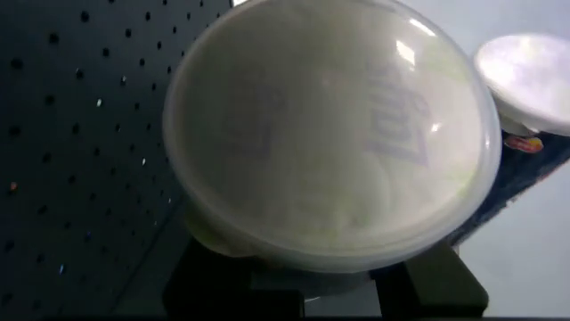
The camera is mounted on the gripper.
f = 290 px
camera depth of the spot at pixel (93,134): 23.7 centimeters
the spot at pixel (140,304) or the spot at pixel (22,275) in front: the spot at pixel (22,275)
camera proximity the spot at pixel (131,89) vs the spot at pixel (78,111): the spot at pixel (78,111)
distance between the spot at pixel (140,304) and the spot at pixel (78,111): 19.1 centimeters
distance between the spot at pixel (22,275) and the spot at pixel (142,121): 14.9 centimeters
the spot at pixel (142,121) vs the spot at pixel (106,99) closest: the spot at pixel (106,99)
